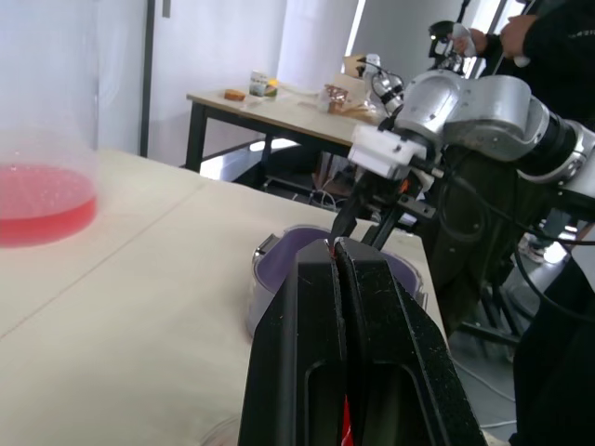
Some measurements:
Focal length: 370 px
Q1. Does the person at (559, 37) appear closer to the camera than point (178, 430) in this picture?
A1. No

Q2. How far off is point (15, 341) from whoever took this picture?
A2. About 29.1 cm.

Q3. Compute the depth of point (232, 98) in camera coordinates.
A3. It's about 133.3 cm away.

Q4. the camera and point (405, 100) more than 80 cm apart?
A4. No

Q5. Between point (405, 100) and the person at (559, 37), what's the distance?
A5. roughly 75.1 cm

